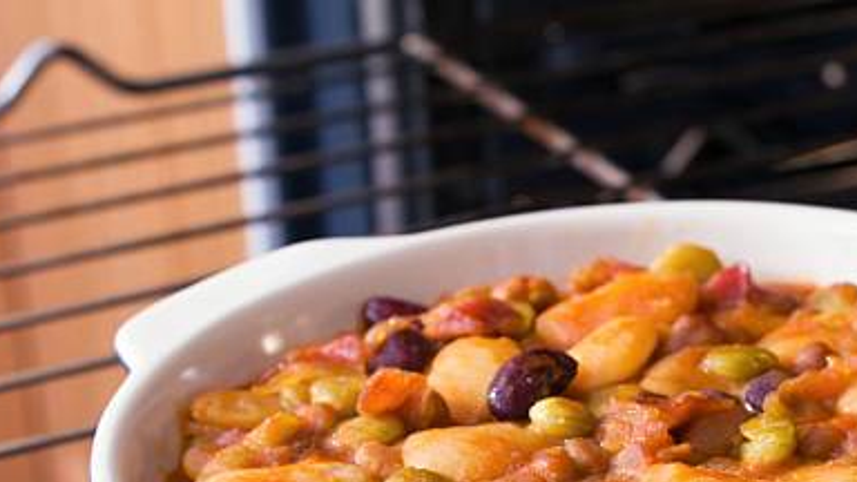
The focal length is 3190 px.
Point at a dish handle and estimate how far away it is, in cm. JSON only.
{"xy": [230, 295], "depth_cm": 63.8}
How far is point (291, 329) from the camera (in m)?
0.645
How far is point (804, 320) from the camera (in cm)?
63.8
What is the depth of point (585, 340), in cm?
62.3
